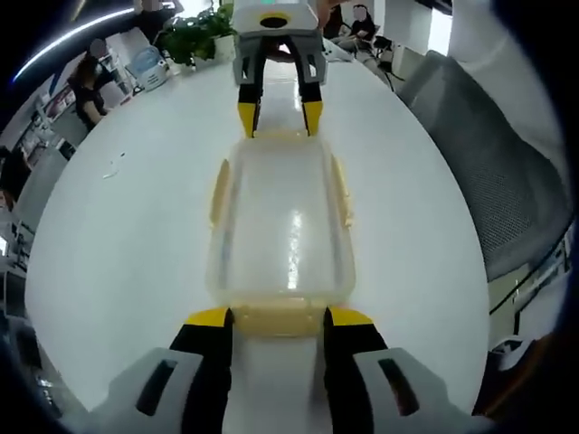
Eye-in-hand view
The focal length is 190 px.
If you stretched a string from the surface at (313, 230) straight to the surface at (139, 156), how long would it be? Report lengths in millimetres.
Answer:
That's roughly 321 millimetres.
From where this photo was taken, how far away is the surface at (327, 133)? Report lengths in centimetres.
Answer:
Close to 23.9 centimetres.
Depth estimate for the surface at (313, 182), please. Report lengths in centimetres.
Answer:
Estimated at 19.6 centimetres.
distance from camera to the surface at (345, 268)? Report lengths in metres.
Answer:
That's 0.153 metres.
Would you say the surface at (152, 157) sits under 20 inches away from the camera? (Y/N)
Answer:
Y
